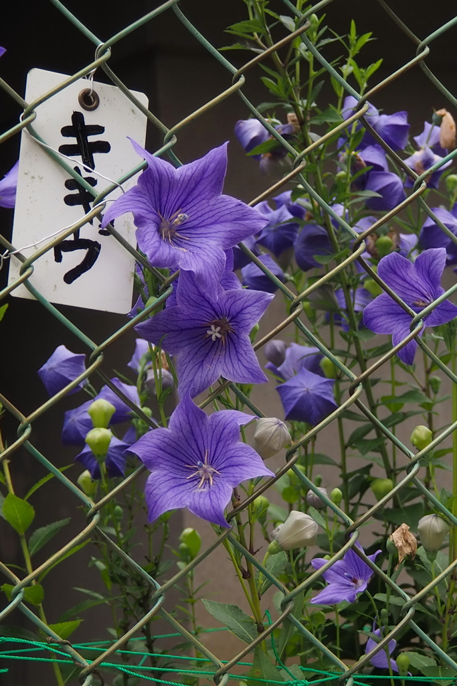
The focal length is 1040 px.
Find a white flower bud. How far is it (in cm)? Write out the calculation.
Position in the image: (295, 532)
Endpoints: (273, 541), (316, 522)
Span in the image = √((316 − 273)² + (541 − 522)²) = 47 px
Real span ≈ 2.8 cm
Depth = focal length × real span / span in the image = 1040 × 2.8 / 47 = 62.0 cm
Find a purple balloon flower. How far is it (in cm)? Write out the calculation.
Position in the image: (187, 215)
Endpoints: (137, 184), (234, 245)
Span in the image = √((234 − 137)² + (245 − 184)²) = 115 px
Real span ≈ 6.1 cm
Depth = focal length × real span / span in the image = 1040 × 6.1 / 115 = 55.2 cm
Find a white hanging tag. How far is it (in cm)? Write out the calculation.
Position in the image: (70, 200)
Endpoints: (75, 305), (81, 79)
Span in the image = √((81 − 75)² + (305 − 79)²) = 226 px
Real span ≈ 12.1 cm
Depth = focal length × real span / span in the image = 1040 × 12.1 / 226 = 55.7 cm
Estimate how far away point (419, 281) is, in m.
0.65
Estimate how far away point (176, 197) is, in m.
0.55
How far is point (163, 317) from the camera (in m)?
0.56
